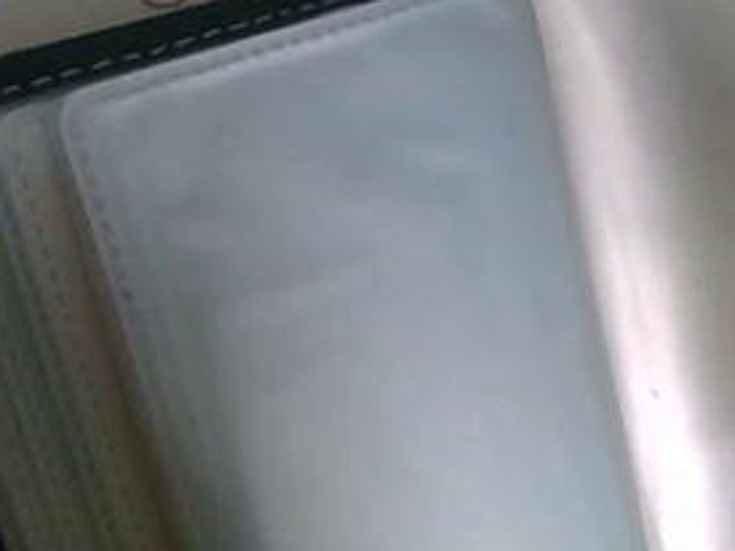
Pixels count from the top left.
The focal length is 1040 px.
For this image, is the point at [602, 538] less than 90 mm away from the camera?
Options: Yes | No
No
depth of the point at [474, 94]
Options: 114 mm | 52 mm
114 mm
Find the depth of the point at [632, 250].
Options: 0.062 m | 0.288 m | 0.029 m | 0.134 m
0.134 m
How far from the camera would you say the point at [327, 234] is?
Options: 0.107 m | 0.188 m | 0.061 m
0.107 m
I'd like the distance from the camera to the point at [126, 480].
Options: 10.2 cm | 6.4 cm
10.2 cm
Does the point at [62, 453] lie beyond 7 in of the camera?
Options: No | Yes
No
